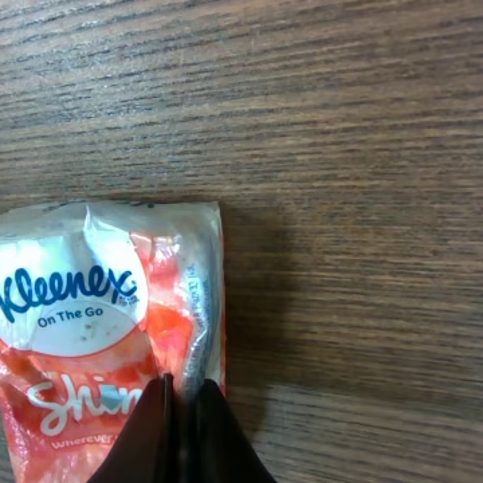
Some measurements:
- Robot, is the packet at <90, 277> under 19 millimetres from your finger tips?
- no
